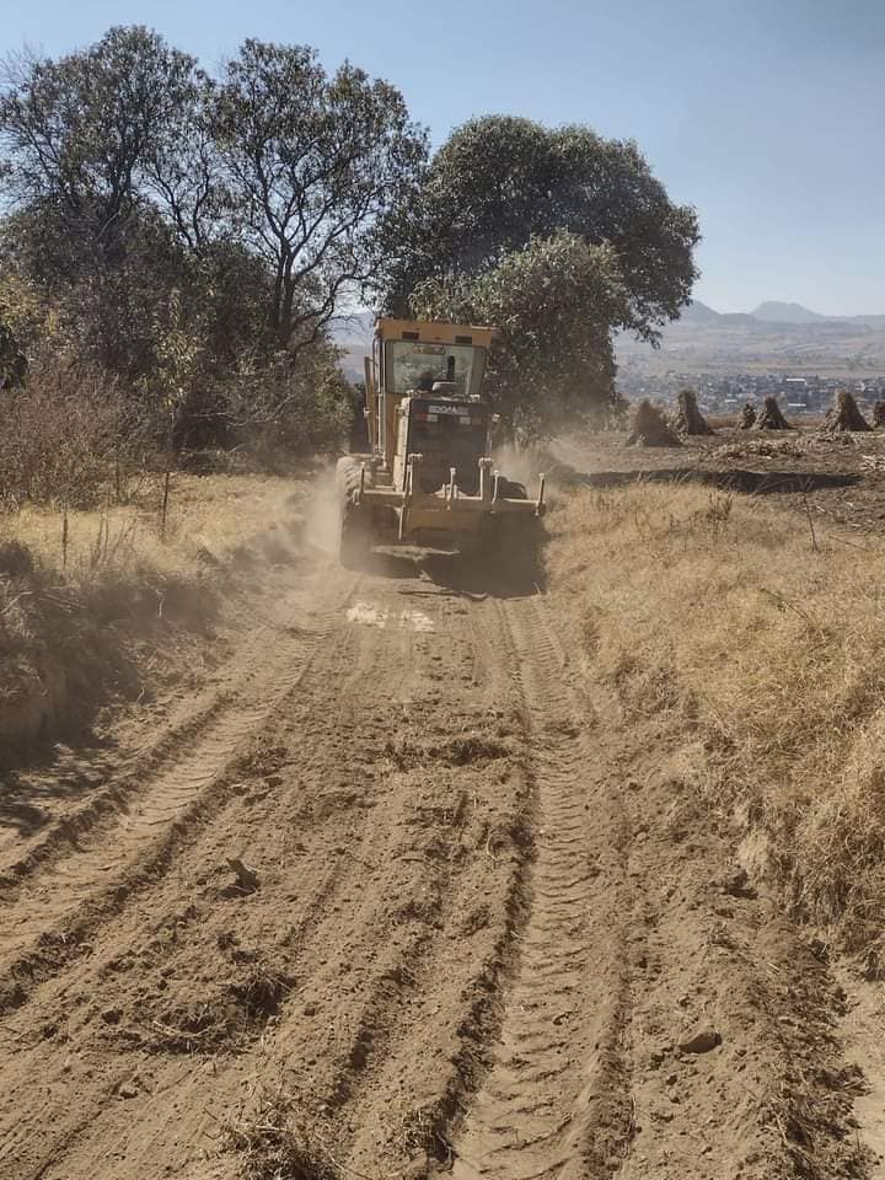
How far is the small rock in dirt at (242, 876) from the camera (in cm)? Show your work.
Endpoints: (240, 858), (240, 893)
Physical span ≈ 17.9 cm
Span in the image = 893 - 858 = 35 px
Focal length ≈ 930 px
Distance = focal length · physical span / span in the image = 930 · 17.9 / 35 = 475.6 cm
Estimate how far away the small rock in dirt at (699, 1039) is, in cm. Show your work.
Endpoints: (678, 1049), (721, 1035)
Physical span ≈ 17.8 cm
Span in the image = √((721 - 678)² + (1049 - 1035)²) = 45 px
Distance = focal length · physical span / span in the image = 930 · 17.8 / 45 = 367.9 cm
